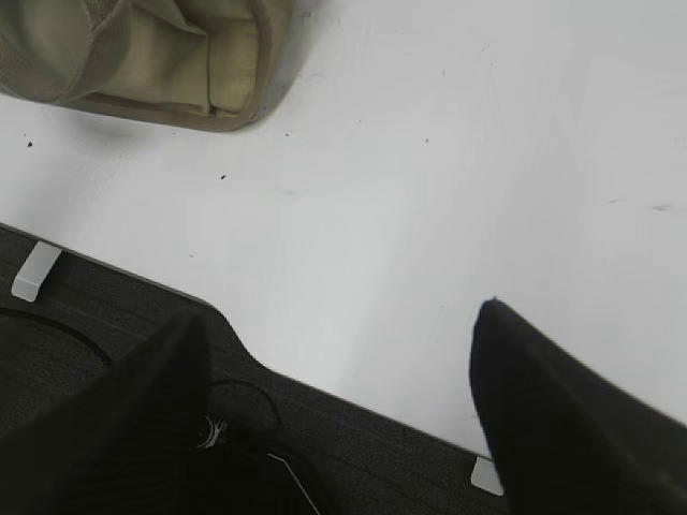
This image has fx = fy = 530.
1. What depth would a depth sensor at the camera report for the surface at x=351, y=422?
39.9 in
2. What's the distance between the surface at x=321, y=60 and the surface at x=209, y=98?
3.7 in
3. Range to the surface at x=92, y=461?
2.7 in
4. Say which is more distant from the camera: the surface at x=575, y=437 or the surface at x=638, y=234.
The surface at x=638, y=234
